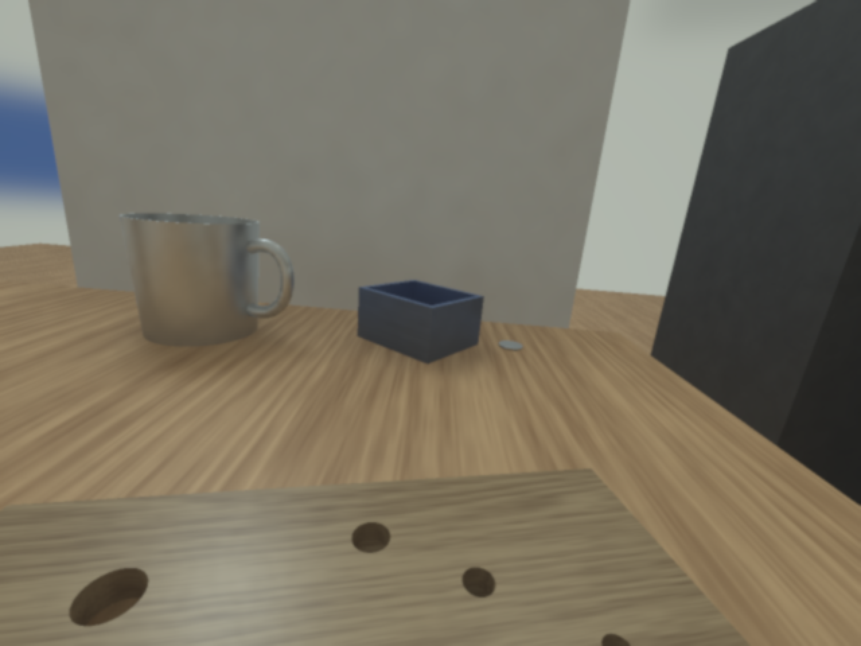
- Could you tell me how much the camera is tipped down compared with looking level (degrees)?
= 17
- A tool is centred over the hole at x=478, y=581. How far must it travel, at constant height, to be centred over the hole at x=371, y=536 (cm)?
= 4
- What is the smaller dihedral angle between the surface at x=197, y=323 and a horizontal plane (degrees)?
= 87
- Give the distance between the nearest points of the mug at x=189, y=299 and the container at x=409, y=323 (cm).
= 5
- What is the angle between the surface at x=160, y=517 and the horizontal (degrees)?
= 0
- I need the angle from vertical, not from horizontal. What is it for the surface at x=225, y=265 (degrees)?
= 3
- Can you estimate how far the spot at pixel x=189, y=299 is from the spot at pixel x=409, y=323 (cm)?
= 15
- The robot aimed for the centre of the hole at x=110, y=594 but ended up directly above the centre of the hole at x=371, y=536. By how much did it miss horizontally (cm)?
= 7
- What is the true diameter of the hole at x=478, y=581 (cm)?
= 1
